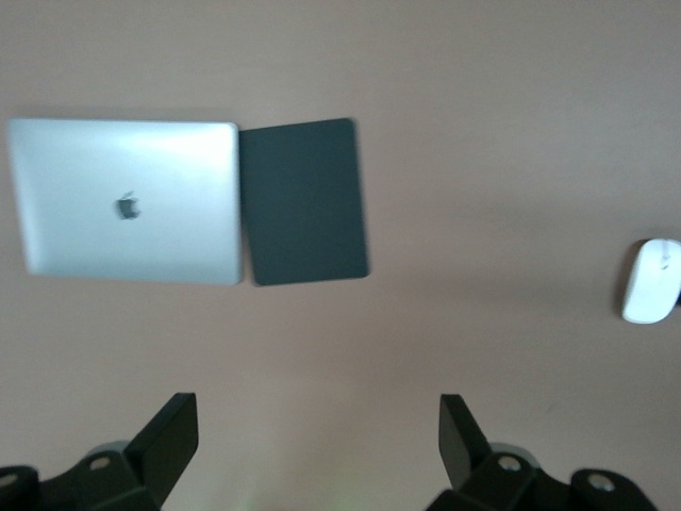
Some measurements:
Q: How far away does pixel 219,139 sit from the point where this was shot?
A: About 51.6 cm.
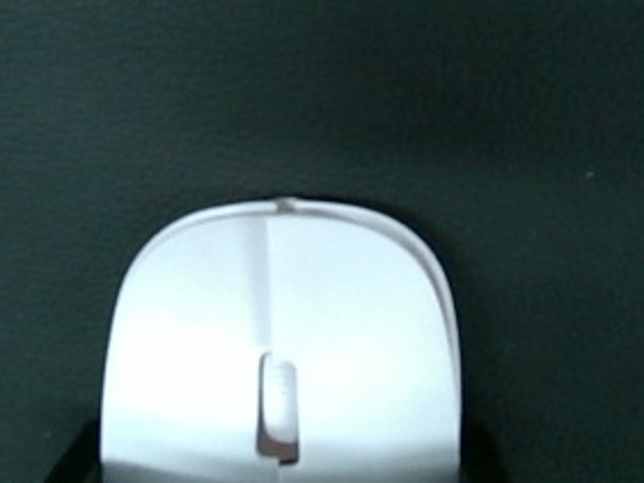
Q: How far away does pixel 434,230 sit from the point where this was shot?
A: About 14.6 cm.
